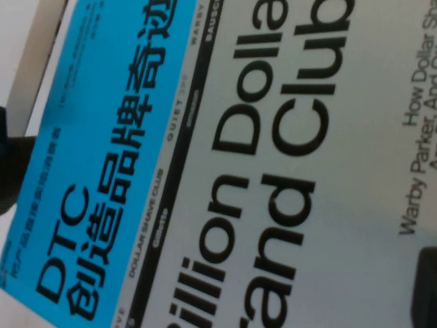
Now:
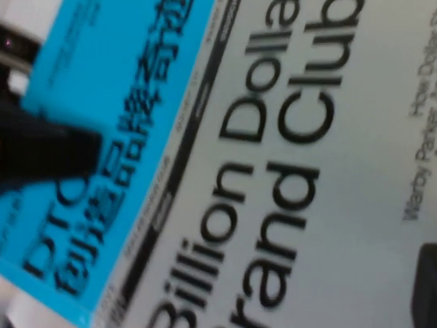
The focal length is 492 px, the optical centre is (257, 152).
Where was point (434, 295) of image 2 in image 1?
on the gripper
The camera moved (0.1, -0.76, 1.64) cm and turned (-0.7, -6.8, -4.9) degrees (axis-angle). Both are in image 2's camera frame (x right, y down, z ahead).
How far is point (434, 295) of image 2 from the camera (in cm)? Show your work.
Match in image 1: it moves with the camera, so can't triangulate
Depth ≈ 10.0 cm
